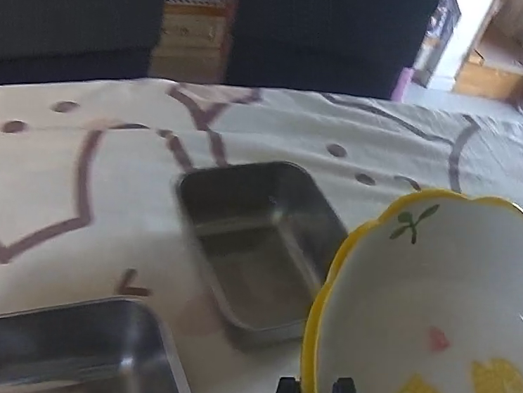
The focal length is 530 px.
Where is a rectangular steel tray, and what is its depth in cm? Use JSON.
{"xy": [268, 234], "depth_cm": 40.3}
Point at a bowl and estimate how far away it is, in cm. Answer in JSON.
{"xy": [459, 311], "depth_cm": 20.6}
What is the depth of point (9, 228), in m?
0.33
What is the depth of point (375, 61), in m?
1.02
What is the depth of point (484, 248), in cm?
20.6
